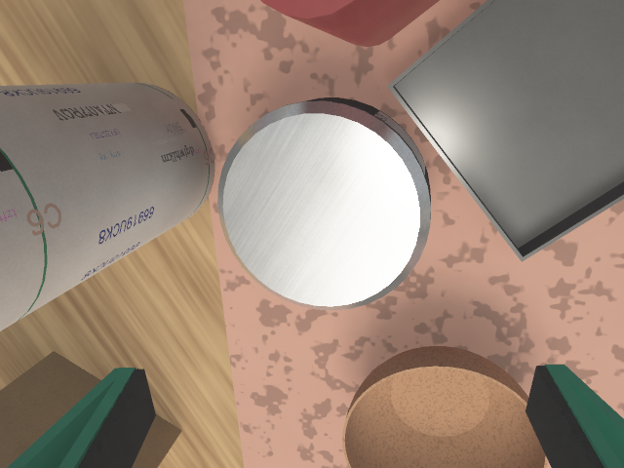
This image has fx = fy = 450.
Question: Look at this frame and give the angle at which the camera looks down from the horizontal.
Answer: 66 deg

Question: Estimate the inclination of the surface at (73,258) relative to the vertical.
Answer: 0 deg

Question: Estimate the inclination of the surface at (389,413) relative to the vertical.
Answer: 52 deg

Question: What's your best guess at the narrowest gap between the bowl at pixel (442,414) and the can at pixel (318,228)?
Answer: 3.0 cm

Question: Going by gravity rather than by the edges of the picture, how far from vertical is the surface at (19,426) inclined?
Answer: 0 deg

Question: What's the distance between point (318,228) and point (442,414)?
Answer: 12.7 cm

